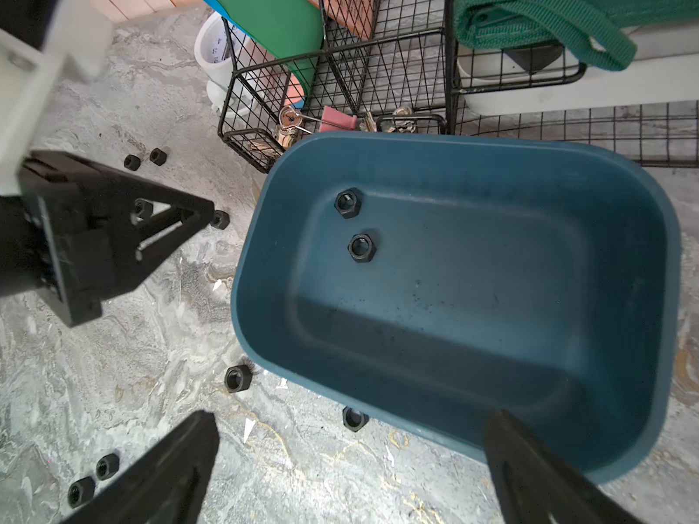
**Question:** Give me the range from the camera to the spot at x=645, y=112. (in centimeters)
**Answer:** 20.7 centimeters

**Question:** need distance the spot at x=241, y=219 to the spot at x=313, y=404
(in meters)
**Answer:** 0.191 meters

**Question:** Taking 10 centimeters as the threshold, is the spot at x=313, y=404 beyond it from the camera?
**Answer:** Yes

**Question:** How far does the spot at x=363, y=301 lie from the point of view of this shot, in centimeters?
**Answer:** 24.8 centimeters

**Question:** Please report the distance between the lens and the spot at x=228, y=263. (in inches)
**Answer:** 12.3 inches

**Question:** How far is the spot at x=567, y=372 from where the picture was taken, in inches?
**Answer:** 7.5 inches

